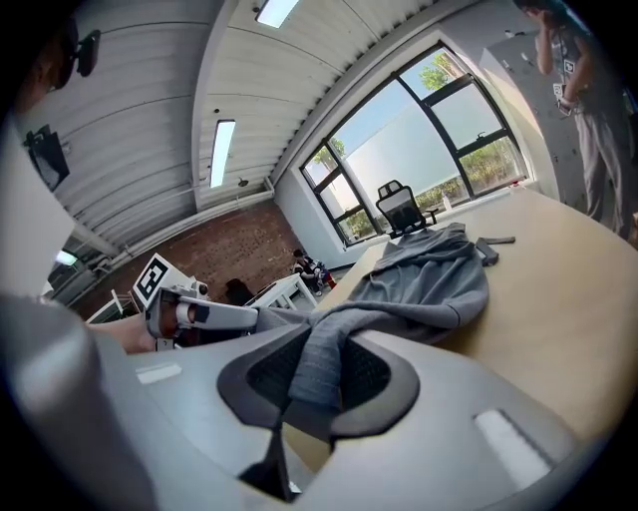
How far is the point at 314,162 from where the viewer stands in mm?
2891

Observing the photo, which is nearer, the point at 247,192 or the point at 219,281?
the point at 219,281

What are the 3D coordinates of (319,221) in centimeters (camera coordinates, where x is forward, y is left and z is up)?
(316.7, 9.9, 66.4)

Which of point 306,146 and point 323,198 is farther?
point 323,198

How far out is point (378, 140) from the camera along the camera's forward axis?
6.515 ft

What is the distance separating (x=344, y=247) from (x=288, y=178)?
2000mm

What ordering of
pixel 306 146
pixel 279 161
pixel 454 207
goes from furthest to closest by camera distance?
pixel 279 161
pixel 306 146
pixel 454 207

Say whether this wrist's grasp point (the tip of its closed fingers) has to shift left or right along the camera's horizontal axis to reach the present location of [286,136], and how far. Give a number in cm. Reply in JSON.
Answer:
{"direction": "left", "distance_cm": 66.7}

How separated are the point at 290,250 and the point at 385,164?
9.190 feet

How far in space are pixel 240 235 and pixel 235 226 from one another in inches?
9.27

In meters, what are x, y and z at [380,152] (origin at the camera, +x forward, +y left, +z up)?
(2.068, -0.901, 1.603)

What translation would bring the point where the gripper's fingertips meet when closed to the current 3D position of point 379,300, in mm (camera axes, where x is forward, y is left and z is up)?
(305, -168, -90)

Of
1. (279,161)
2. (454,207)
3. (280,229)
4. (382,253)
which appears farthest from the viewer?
(280,229)

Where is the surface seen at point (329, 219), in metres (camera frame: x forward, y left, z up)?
(3.280, -0.118, 0.733)

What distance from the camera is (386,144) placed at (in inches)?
76.77

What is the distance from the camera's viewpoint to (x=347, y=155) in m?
2.43

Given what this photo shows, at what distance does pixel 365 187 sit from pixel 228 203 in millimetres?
2682

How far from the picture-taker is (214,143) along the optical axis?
120.1cm

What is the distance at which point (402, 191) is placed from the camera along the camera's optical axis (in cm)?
174.2

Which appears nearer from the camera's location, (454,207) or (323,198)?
(454,207)

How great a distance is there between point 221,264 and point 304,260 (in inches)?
68.03

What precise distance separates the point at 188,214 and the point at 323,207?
293.9 cm

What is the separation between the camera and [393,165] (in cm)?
205.7

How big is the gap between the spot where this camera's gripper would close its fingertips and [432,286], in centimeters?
35.5

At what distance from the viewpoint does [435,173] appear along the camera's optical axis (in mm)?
1729

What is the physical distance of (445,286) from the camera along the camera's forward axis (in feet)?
0.97

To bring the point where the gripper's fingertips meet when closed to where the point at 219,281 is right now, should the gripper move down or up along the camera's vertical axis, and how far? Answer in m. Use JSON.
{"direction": "down", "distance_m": 0.543}
